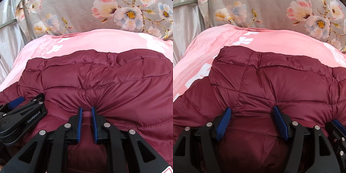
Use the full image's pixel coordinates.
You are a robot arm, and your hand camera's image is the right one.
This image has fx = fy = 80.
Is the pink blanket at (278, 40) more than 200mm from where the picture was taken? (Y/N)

Y

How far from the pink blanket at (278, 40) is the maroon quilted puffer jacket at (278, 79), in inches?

approximately 13.6in

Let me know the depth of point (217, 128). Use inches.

approximately 2.5in

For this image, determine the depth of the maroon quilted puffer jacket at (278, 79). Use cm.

approximately 12.5cm

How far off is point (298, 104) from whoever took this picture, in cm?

approximately 10.4cm

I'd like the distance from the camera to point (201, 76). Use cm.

approximately 19.8cm

